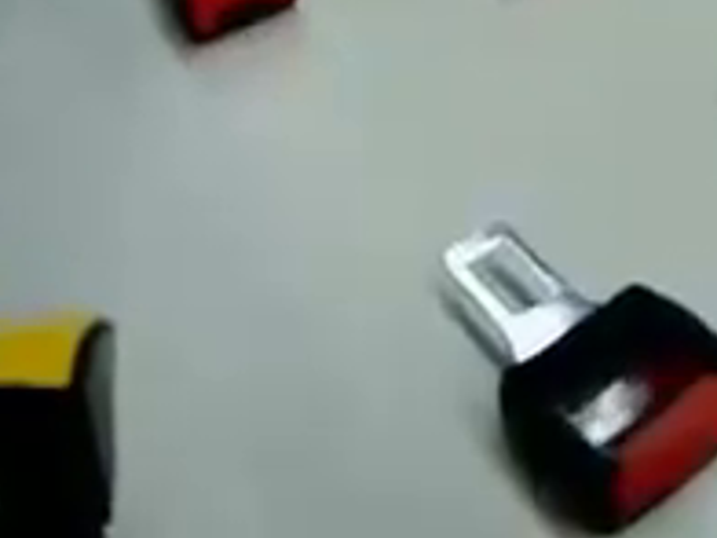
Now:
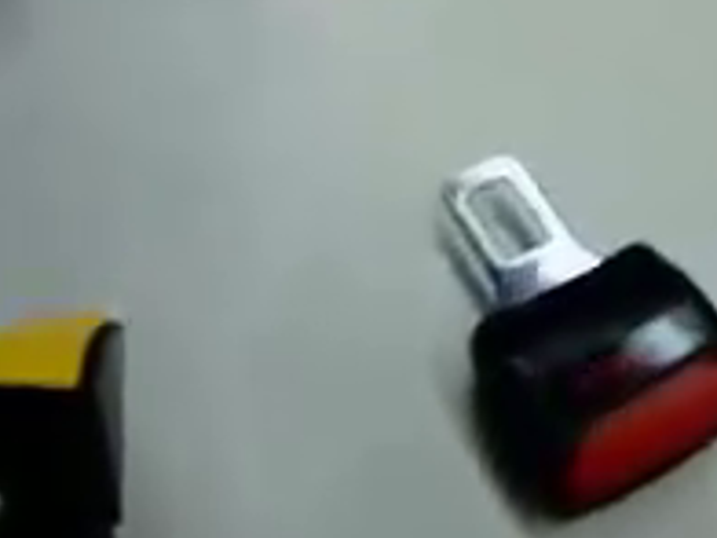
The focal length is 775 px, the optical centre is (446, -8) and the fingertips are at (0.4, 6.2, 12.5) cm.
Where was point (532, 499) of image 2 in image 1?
[571, 518]
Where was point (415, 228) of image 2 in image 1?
[420, 295]
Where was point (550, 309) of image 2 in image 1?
[567, 349]
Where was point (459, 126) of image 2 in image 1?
[441, 197]
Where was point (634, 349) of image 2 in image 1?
[652, 373]
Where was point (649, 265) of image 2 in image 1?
[649, 302]
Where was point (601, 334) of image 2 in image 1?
[620, 363]
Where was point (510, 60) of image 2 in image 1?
[480, 135]
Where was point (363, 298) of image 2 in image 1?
[380, 359]
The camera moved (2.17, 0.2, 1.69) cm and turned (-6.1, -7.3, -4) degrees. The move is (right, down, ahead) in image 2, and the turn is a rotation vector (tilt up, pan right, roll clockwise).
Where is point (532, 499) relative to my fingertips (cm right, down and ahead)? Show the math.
In image 1: (571, 518)
Lens distortion: large, but it has little effect on this depth
Corrected for the turn = (571, 518) rotated by (6.1, 7.3, 4) degrees = (630, 427)
Parallax in x = 630 − 532 = 98 px
Pixels from centre = 630 − 446 = 184 px
Depth = (focal length × move right − pixels from centre × move ahead) / parallax = (775 × 2.17 − 184 × 1.69) / 98 = (1681.75 − 310.96) / 98 = 1370.79 / 98 = 14.0 cm
Right of the camera ≈ 1.8 cm
Down from the camera ≈ 10.9 cm
Offset = (right, down, depth) − fingertips = (1.8, 10.9, 14.0) − (0.4, 6.2, 12.5) = (1.4, 4.7, 1.5) cm
Between the fingers? no
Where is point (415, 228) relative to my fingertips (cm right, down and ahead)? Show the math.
In image 1: (420, 295)
Lens distortion: large, but it has little effect on this depth
Corrected for the turn = (420, 295) rotated by (6.1, 7.3, 4) degrees = (501, 205)
Parallax in x = 501 − 415 = 86 px
Pixels from centre = 501 − 446 = 55 px
Depth = (focal length × move right − pixels from centre × move ahead) / parallax = (775 × 2.17 − 55 × 1.69) / 86 = (1681.75 − 92.95) / 86 = 1588.8 / 86 = 18.5 cm
Right of the camera ≈ -0.8 cm
Down from the camera ≈ 5.8 cm
Offset = (right, down, depth) − fingertips = (-0.8, 5.8, 18.5) − (0.4, 6.2, 12.5) = (-1.2, -0.4, 6.0) cm
Between the fingers? no
